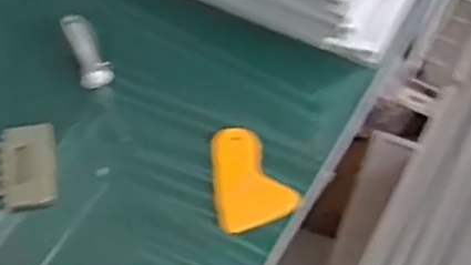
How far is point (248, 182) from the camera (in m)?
0.645
